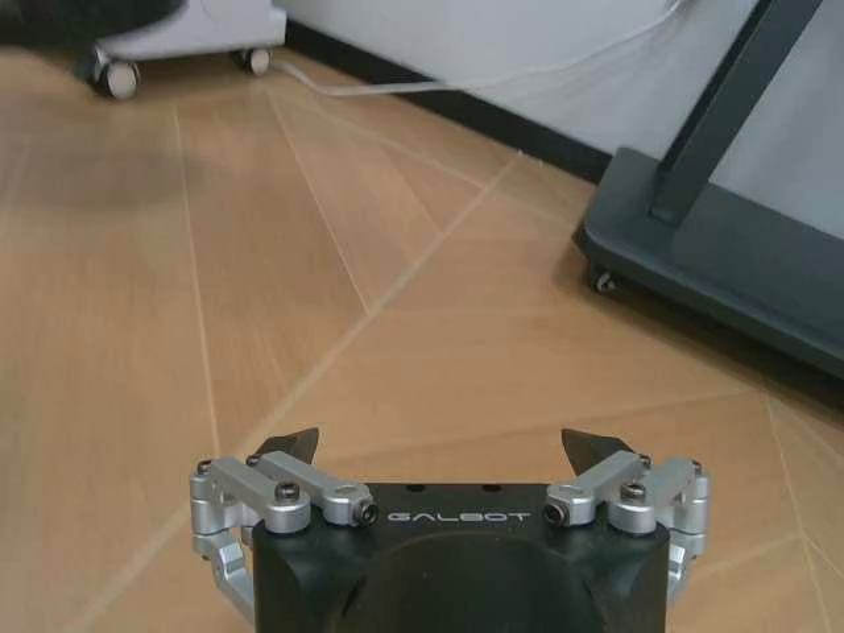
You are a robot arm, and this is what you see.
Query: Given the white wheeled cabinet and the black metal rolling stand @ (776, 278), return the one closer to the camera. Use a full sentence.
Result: In the comparison between the white wheeled cabinet and the black metal rolling stand @ (776, 278), the closer to the camera is the black metal rolling stand.
